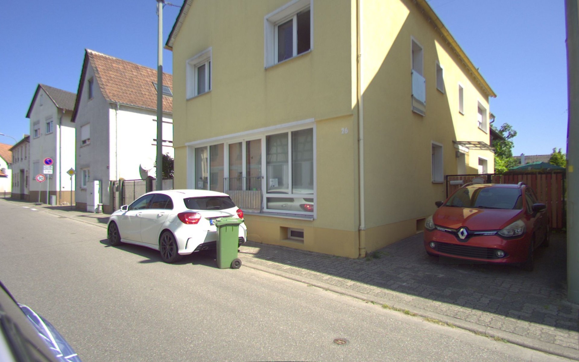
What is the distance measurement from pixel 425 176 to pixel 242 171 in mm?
5407

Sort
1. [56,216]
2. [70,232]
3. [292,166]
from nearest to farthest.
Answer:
[292,166] → [70,232] → [56,216]

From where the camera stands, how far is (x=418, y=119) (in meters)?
8.66

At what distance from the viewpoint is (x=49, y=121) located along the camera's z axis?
26.0m

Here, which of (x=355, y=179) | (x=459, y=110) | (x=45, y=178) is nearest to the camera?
(x=355, y=179)

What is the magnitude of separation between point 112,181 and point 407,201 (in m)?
14.7

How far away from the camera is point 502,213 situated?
5201mm

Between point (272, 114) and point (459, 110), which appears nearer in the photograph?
point (272, 114)

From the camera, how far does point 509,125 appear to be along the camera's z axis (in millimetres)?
26697

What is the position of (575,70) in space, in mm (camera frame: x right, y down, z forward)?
(3688, -1349, 3815)

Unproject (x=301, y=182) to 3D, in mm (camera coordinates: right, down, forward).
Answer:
(406, 69, 7485)

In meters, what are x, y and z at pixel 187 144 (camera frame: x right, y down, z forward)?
(-3.35, -1.17, 10.37)

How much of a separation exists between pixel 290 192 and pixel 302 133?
1513 mm

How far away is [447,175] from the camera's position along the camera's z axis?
1054 cm

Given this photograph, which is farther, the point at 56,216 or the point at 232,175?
the point at 56,216

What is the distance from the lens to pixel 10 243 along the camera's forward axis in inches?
303

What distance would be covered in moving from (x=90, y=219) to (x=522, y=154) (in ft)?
241

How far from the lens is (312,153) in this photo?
7.25m

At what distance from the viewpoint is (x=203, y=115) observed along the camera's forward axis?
9.69 metres

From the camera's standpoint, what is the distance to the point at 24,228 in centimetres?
1084

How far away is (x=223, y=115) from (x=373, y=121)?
4449 mm

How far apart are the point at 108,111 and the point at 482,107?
67.9ft

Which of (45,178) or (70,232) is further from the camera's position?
(45,178)
